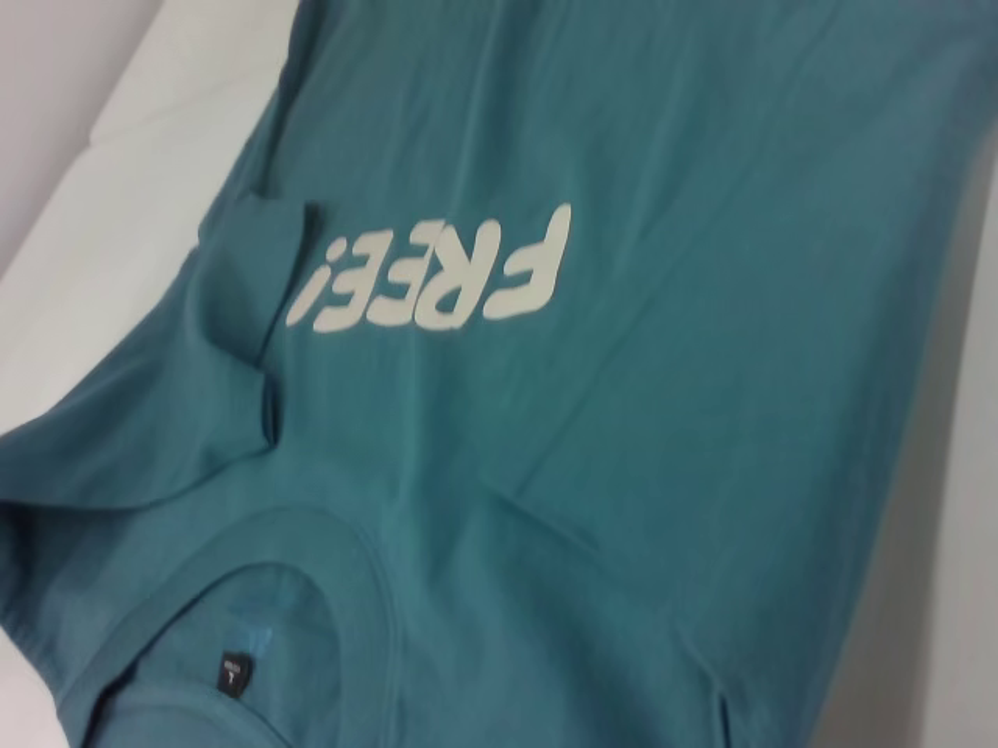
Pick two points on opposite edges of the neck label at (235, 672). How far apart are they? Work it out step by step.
Actual span ≈ 1.6 cm
Opposite edges: (230, 695), (240, 653)
Span in pixels = √((240 − 230)² + (695 − 653)²) = 43 px
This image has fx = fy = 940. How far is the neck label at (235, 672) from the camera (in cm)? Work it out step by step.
Distance from the camera = focal length × actual span ÷ span in pixels = 940 × 1.6 ÷ 43 = 35.0 cm
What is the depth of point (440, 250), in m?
0.408
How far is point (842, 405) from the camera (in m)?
0.246
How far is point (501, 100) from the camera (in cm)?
43.7
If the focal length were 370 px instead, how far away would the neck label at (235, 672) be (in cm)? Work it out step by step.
Distance from the camera = focal length × actual span ÷ span in pixels = 370 × 1.6 ÷ 43 = 13.8 cm
